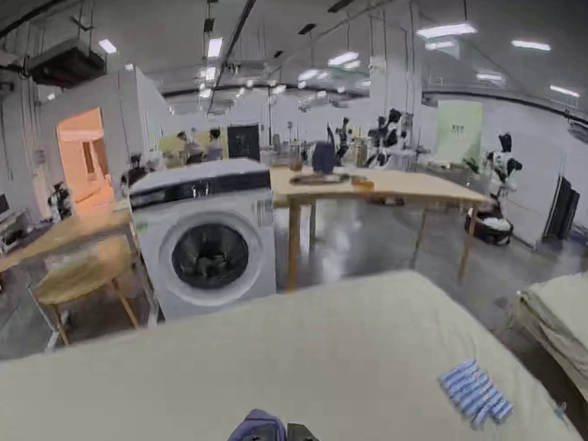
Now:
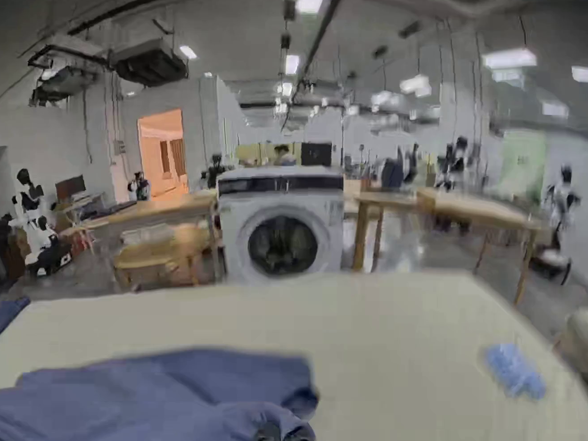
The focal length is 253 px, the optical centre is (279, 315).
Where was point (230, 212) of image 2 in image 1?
[148, 229]
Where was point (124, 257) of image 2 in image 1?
[47, 289]
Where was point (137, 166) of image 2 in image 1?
[59, 174]
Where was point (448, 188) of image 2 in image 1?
[382, 163]
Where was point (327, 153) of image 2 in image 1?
[255, 135]
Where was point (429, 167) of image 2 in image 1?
[360, 141]
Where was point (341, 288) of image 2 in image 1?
[277, 317]
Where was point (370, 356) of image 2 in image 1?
[319, 410]
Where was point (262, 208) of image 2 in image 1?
[183, 218]
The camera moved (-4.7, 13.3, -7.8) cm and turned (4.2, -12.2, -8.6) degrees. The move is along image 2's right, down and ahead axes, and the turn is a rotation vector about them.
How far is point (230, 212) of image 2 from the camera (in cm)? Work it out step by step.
Same point in image 1: (148, 229)
Lens distortion: too large to triangulate
Depth by eye ≈ 111.1 cm
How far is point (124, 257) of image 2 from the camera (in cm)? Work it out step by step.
Same point in image 1: (47, 289)
Lens distortion: too large to triangulate
Depth by eye ≈ 138.5 cm
